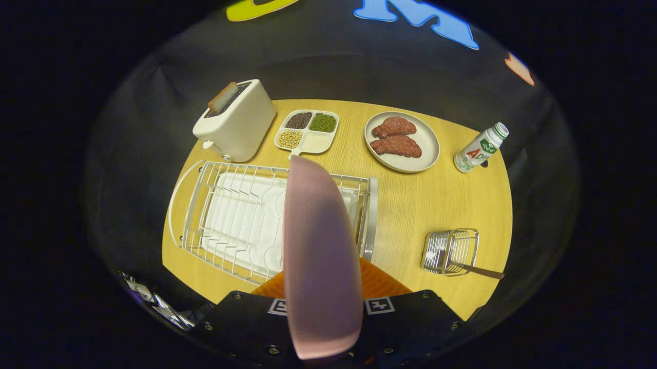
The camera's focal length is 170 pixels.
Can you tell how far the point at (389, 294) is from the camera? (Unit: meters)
0.075 m
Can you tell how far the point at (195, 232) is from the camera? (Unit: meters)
0.327 m
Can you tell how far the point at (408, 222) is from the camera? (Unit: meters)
0.325 m
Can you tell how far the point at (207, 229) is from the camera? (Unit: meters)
0.336 m
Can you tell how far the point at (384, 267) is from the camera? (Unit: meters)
0.295 m
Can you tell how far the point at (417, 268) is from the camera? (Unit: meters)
0.285 m
